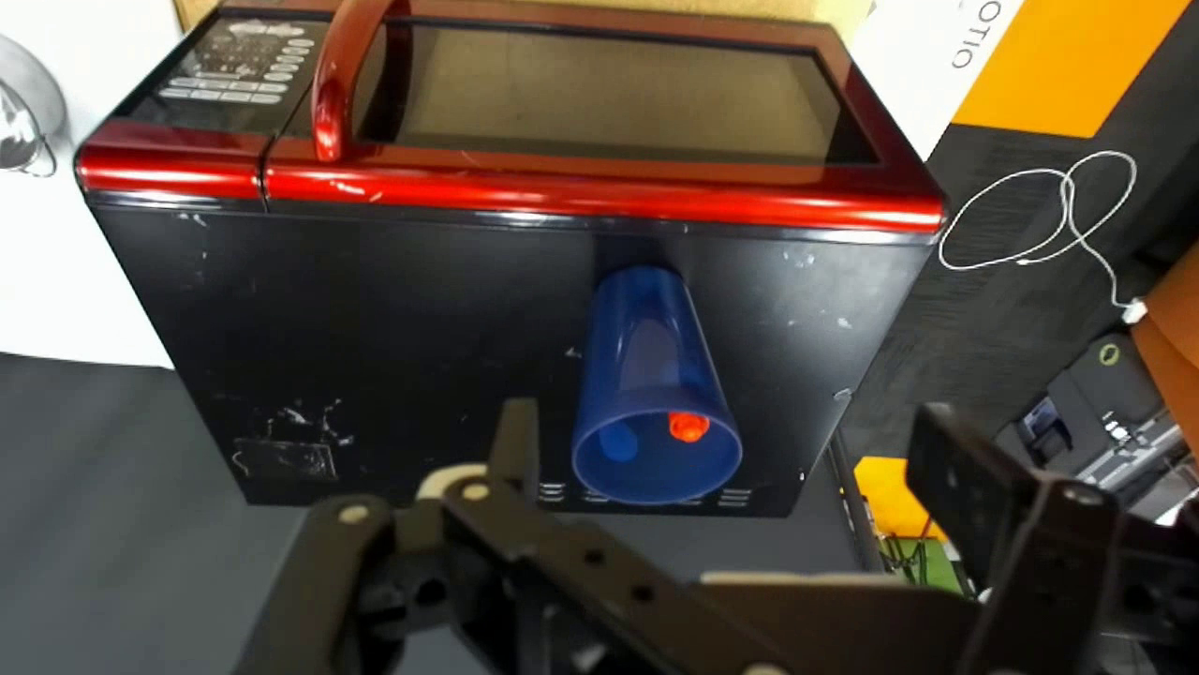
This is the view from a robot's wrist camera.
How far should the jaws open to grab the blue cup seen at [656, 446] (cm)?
Maybe 7.2 cm.
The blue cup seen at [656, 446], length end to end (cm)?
I'd put the blue cup seen at [656, 446] at 13.0 cm.
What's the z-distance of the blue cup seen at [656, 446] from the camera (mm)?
Its depth is about 391 mm.
